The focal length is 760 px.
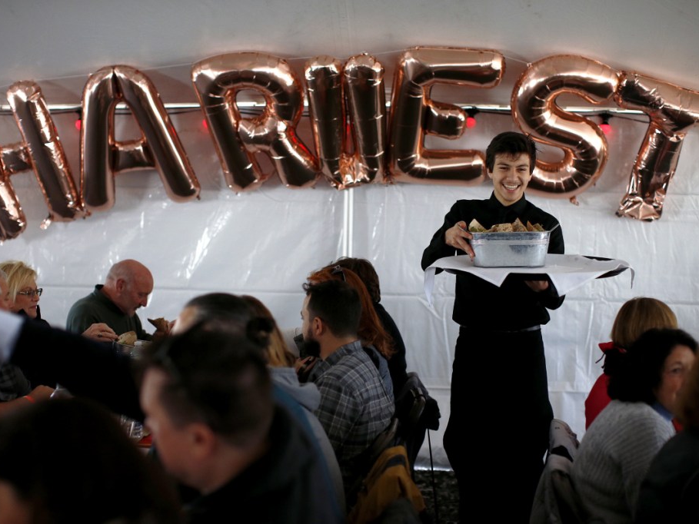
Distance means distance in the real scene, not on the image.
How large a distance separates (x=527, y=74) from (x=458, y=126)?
1.43 ft

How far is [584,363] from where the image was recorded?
4.27 metres

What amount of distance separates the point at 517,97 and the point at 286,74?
1219 millimetres

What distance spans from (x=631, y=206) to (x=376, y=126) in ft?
4.80

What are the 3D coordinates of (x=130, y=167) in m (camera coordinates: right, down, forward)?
(-1.28, -0.55, 4.39)

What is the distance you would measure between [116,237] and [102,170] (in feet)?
1.50

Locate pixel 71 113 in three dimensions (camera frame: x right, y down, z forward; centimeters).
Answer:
(-169, -90, 456)

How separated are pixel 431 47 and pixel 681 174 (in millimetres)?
1554

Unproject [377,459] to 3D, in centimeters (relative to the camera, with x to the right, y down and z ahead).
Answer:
(8, 53, 204)

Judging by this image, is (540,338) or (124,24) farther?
(124,24)

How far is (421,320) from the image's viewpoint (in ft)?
14.3

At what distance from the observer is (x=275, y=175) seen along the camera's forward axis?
446cm

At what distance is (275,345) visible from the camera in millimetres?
2260

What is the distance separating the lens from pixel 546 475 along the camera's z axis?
2.08 meters

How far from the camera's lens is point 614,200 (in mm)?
4258

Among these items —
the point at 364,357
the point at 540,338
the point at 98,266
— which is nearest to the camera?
the point at 364,357

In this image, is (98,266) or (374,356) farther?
(98,266)

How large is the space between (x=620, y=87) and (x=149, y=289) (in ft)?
8.81

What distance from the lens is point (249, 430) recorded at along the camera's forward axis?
122cm

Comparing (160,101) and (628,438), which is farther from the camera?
(160,101)

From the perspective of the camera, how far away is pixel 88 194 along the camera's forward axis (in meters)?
4.39

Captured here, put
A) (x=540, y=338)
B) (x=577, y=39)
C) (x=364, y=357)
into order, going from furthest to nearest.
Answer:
(x=577, y=39)
(x=540, y=338)
(x=364, y=357)

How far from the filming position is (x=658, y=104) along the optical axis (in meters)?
3.90
